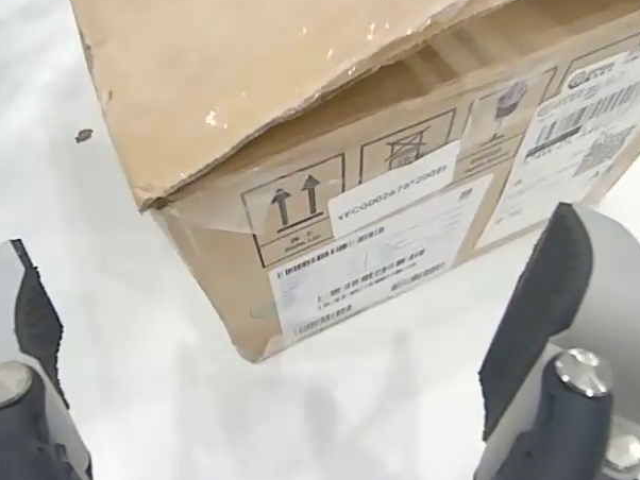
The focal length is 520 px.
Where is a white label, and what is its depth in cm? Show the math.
Location: (356, 271)
Edge pixels: (278, 307), (472, 219)
Size in the image = sqrt((472 - 278)^2 + (307 - 219)^2) = 213 px
Real size ≈ 10.0 cm
Depth = focal length * real size / size in the image = 520 * 10.0 / 213 = 24.4 cm
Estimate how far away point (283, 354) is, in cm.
27.8
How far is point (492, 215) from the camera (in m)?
0.248
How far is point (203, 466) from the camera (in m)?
0.253
